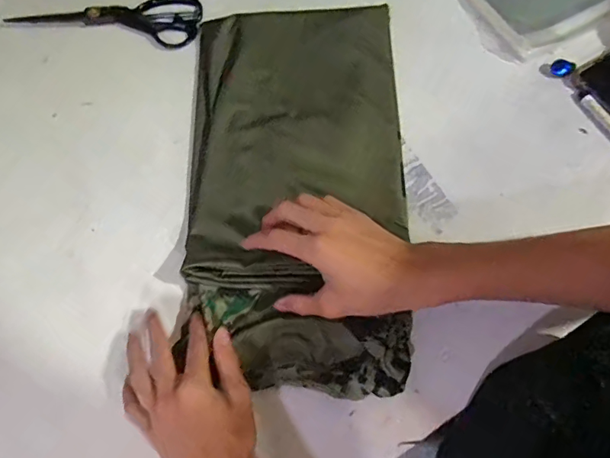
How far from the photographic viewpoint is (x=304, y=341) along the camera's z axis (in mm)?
438

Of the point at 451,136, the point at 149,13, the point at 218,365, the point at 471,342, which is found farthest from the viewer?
the point at 149,13

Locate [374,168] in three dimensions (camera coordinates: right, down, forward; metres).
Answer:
(0.069, -0.061, 0.474)

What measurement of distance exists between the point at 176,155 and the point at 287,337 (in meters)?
0.236

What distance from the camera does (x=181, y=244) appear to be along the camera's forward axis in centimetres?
47.8

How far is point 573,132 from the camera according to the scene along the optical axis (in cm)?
50.3

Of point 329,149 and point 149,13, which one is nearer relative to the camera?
point 329,149

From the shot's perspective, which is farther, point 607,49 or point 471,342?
point 607,49

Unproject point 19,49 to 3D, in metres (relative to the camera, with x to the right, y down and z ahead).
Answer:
(-0.346, -0.217, 0.563)

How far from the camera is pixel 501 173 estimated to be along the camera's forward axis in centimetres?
49.1

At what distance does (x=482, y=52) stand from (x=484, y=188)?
173 mm

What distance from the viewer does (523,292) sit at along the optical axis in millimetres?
372

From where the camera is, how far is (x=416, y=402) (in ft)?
1.381

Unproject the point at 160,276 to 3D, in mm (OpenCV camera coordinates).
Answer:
(-145, 48, 471)

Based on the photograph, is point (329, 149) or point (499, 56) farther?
point (499, 56)

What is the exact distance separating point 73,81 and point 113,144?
0.099 meters

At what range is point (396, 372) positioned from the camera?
1.308 feet

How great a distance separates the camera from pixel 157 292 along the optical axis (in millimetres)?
465

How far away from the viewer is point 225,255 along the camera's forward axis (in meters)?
0.438

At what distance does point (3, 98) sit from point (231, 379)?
431mm

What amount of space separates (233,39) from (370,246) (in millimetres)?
325

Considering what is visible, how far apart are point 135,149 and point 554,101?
18.34 inches

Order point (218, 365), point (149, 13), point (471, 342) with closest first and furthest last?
1. point (218, 365)
2. point (471, 342)
3. point (149, 13)
